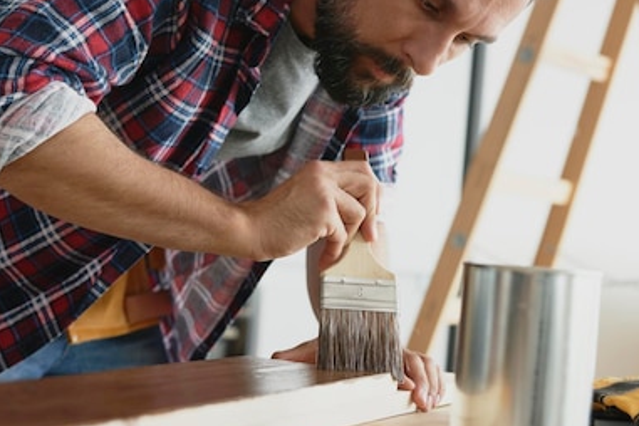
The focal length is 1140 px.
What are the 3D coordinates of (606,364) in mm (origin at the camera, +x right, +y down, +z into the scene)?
(919, 486, 3693)

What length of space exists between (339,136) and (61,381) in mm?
926

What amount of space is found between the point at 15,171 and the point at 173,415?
51 centimetres

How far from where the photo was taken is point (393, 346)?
50.5 inches

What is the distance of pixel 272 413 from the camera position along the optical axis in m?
0.97

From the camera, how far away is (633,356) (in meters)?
3.59

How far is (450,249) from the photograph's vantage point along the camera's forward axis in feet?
8.94

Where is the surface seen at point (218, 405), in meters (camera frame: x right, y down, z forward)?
(-0.08, 0.15, 0.89)

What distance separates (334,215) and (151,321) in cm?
63

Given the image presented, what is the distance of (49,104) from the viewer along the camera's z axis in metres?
1.20

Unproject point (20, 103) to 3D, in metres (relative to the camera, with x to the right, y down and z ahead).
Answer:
(-0.31, -0.12, 1.20)

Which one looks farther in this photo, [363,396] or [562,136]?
[562,136]

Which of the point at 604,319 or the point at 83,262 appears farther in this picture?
the point at 604,319

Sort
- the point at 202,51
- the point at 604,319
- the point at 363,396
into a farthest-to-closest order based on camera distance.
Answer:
the point at 604,319 > the point at 202,51 > the point at 363,396

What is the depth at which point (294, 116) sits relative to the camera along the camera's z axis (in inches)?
70.1

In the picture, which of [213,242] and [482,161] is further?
[482,161]

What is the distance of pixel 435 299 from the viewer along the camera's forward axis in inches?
106

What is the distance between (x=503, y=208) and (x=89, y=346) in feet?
7.53

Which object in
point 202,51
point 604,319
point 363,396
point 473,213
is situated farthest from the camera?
point 604,319

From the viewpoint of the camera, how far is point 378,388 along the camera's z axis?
1.20 m

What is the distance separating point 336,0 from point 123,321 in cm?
61

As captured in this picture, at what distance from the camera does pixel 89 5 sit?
1.28 m

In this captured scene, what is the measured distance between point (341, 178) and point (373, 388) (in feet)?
0.85
